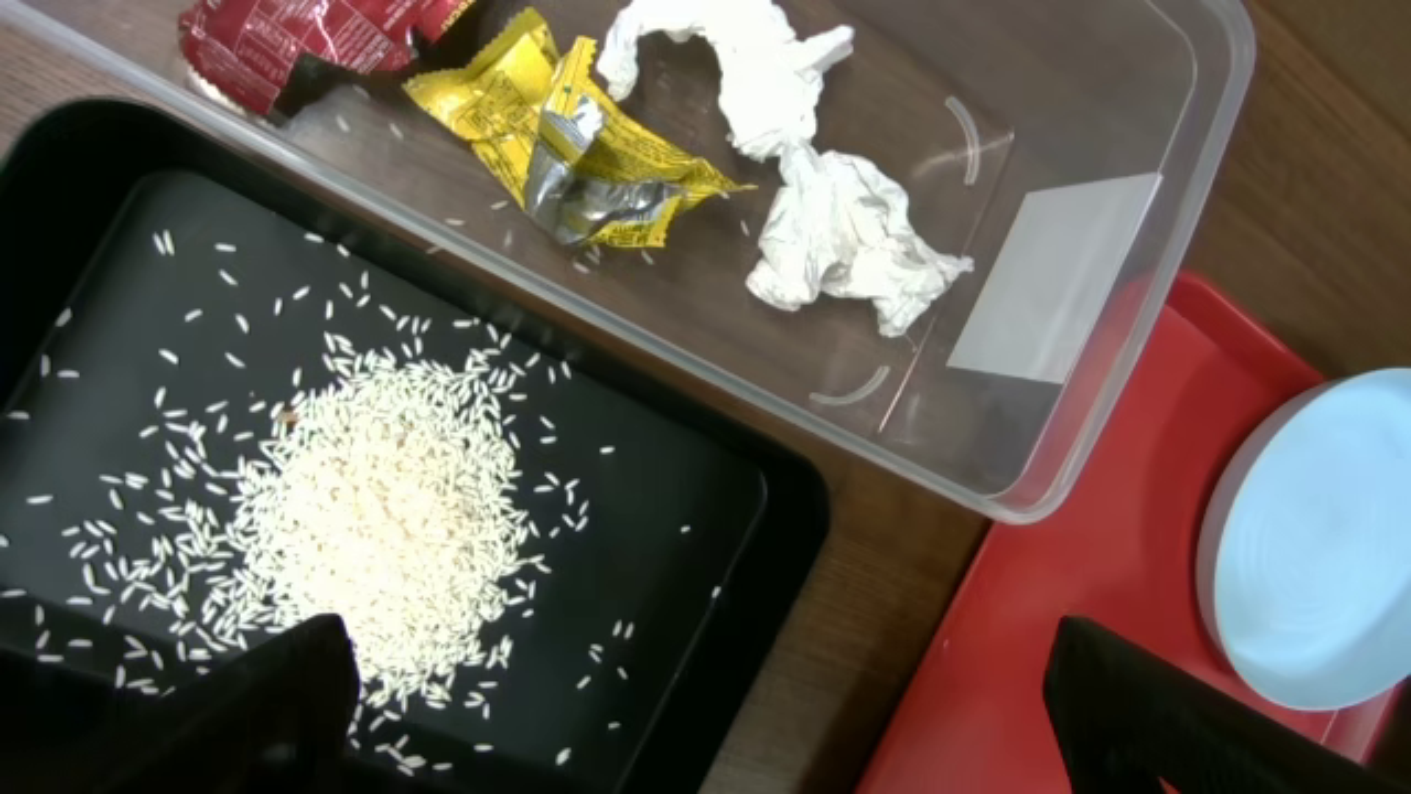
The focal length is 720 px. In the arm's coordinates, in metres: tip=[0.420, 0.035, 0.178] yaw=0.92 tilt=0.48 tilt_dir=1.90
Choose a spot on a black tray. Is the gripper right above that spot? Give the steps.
Black tray: pixel (115, 175)
Spot straight below the gripper: (568, 459)
Offset right in the image ≈ -0.140 m
Offset up in the image ≈ 0.095 m
Image right, in the arm's axes = (cos(yaw), sin(yaw)) = (cos(0.92), sin(0.92)) = (0.606, 0.796)
Image up, in the arm's axes = (-sin(yaw), cos(yaw)) = (-0.796, 0.606)
Move = offset right * image right + offset up * image up = -0.140 * (0.606, 0.796) + 0.095 * (-0.796, 0.606) = (-0.160, -0.054) m
New position = tip + move = (0.420, 0.035) + (-0.160, -0.054) = (0.260, -0.019) m
Distance to move = sqrt((-0.160)^2 + (-0.054)^2) = 0.169 m
Lined up (within 0.02 m)? 0.169 >= 0.02, so no
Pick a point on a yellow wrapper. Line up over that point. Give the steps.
Yellow wrapper: pixel (605, 184)
Spot straight below the gripper: (568, 459)
Offset right in the image ≈ 0.009 m
Offset up in the image ≈ 0.097 m
Image right, in the arm's axes = (cos(yaw), sin(yaw)) = (cos(0.92), sin(0.92)) = (0.606, 0.796)
Image up, in the arm's axes = (-sin(yaw), cos(yaw)) = (-0.796, 0.606)
Move = offset right * image right + offset up * image up = 0.009 * (0.606, 0.796) + 0.097 * (-0.796, 0.606) = (-0.072, 0.066) m
New position = tip + move = (0.420, 0.035) + (-0.072, 0.066) = (0.348, 0.101) m
Distance to move = sqrt((-0.072)^2 + 0.066^2) = 0.098 m
Lined up to begin with (within 0.02 m)? 0.098 >= 0.02, so no
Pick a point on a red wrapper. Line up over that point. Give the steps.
Red wrapper: pixel (248, 36)
Spot straight below the gripper: (568, 459)
Offset right in the image ≈ -0.098 m
Offset up in the image ≈ 0.135 m
Image right, in the arm's axes = (cos(yaw), sin(yaw)) = (cos(0.92), sin(0.92)) = (0.606, 0.796)
Image up, in the arm's axes = (-sin(yaw), cos(yaw)) = (-0.796, 0.606)
Move = offset right * image right + offset up * image up = -0.098 * (0.606, 0.796) + 0.135 * (-0.796, 0.606) = (-0.167, 0.004) m
New position = tip + move = (0.420, 0.035) + (-0.167, 0.004) = (0.253, 0.039) m
Distance to move = sqrt((-0.167)^2 + 0.004^2) = 0.167 m
Lined up to begin with (within 0.02 m)? 0.167 >= 0.02, so no
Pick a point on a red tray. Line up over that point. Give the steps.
Red tray: pixel (1099, 563)
Spot straight below the gripper: (568, 459)
Offset right in the image ≈ 0.259 m
Offset up in the image ≈ -0.061 m
Image right, in the arm's axes = (cos(yaw), sin(yaw)) = (cos(0.92), sin(0.92)) = (0.606, 0.796)
Image up, in the arm's axes = (-sin(yaw), cos(yaw)) = (-0.796, 0.606)
Move = offset right * image right + offset up * image up = 0.259 * (0.606, 0.796) + (-0.061) * (-0.796, 0.606) = (0.206, 0.169) m
New position = tip + move = (0.420, 0.035) + (0.206, 0.169) = (0.626, 0.204) m
Distance to move = sqrt(0.206^2 + 0.169^2) = 0.266 m
Lined up to begin with (within 0.02 m)? 0.266 >= 0.02, so no
